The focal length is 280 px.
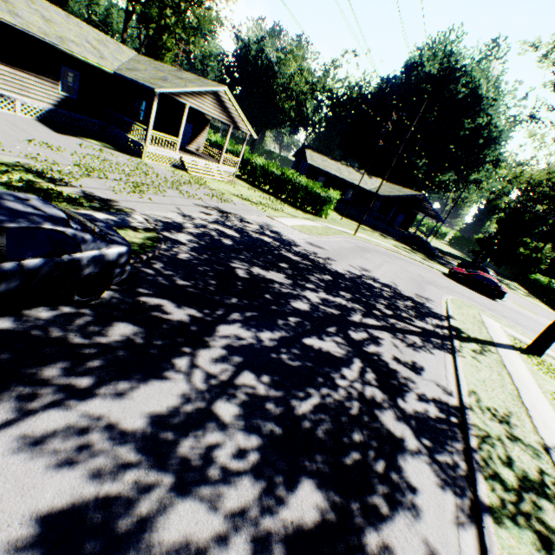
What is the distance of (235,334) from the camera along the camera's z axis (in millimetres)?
6445

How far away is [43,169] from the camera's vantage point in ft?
35.2

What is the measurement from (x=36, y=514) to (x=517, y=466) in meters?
8.53

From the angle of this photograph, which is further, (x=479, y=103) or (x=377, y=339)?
(x=479, y=103)

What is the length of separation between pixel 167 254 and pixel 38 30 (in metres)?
17.4

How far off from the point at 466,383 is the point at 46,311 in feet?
36.0

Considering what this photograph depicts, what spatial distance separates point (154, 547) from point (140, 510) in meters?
0.39

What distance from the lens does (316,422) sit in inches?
202

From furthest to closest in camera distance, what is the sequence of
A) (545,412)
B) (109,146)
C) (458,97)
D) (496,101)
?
(496,101) > (458,97) > (109,146) > (545,412)

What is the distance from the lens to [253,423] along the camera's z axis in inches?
181

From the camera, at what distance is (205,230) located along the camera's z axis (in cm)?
1168

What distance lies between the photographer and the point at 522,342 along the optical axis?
1593cm

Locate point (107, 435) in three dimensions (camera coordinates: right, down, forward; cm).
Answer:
(-221, 206, 360)

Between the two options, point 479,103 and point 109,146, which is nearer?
point 109,146

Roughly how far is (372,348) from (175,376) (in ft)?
19.4

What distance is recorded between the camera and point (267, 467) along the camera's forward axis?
404 centimetres

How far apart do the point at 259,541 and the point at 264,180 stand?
30549mm

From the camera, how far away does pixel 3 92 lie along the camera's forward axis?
51.5 ft

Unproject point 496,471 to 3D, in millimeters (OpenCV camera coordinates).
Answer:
(4491, 3975, 5691)

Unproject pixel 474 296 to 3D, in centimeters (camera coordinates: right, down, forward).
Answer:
(1660, 157, 2334)

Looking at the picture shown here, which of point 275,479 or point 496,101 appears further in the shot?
point 496,101

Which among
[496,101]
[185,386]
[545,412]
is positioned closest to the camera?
[185,386]

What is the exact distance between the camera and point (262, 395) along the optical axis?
17.0ft
